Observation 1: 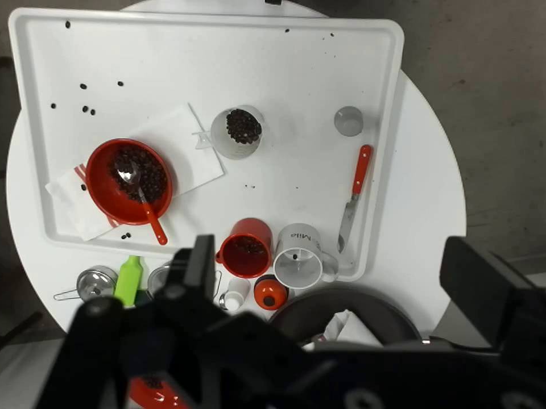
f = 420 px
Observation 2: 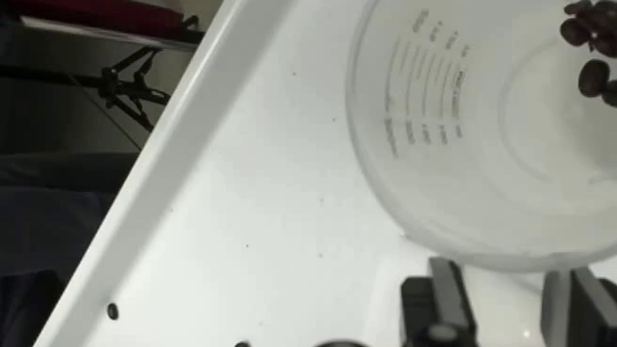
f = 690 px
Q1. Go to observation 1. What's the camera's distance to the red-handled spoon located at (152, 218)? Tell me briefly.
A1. It's roughly 74.7 cm from the lens.

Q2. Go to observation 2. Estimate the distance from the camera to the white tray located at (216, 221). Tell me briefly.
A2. That's 38.9 cm.

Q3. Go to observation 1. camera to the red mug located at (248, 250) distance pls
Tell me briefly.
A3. 79.1 cm or so.

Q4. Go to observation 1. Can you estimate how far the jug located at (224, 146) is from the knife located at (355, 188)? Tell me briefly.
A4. roughly 24.1 cm

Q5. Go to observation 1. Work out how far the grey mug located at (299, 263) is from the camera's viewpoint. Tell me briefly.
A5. Somewhere near 78.5 cm.

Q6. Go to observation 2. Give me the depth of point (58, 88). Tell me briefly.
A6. Close to 216.6 cm.

